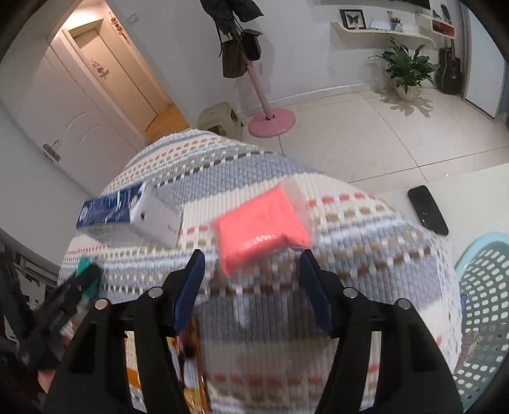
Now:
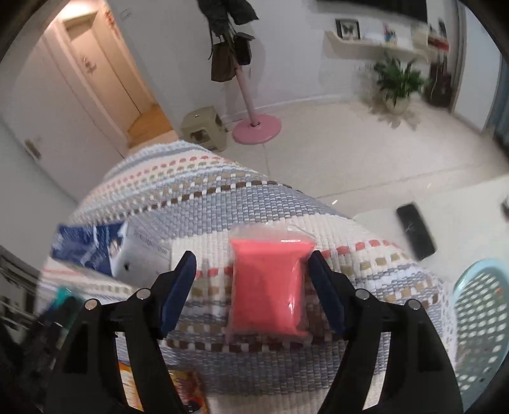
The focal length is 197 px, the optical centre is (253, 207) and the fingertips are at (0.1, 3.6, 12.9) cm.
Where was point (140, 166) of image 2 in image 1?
[158, 151]
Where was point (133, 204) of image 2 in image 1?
[152, 181]
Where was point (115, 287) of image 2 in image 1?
[132, 251]
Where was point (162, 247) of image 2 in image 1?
[175, 210]
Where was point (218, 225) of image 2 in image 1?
[222, 187]
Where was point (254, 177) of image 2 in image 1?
[253, 149]
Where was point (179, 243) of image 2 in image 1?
[190, 206]
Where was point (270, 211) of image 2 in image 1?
[265, 172]
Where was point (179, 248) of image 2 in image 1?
[190, 210]
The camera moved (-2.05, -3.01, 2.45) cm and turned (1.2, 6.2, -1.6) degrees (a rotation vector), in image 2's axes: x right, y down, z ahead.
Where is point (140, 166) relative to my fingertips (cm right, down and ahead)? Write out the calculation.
In image 1: (158, 151)
Lens distortion: too large to triangulate
Estimated depth ≈ 23.4 cm
Right of the camera ≈ -15.7 cm
Down from the camera ≈ -5.6 cm
Offset = (right, down, depth) − fingertips = (-15.7, -5.6, 23.4) − (0.1, 3.6, 12.9) = (-15.8, -9.2, 10.5) cm
Would the fingertips close on that exact spot? no
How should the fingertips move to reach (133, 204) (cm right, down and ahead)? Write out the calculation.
In image 1: (152, 181)
Lens distortion: too large to triangulate
Estimated depth ≈ 19.6 cm
Right of the camera ≈ -13.9 cm
Down from the camera ≈ -0.4 cm
Offset = (right, down, depth) − fingertips = (-13.9, -0.4, 19.6) − (0.1, 3.6, 12.9) = (-14.0, -4.0, 6.7) cm
Would the fingertips close on that exact spot? no
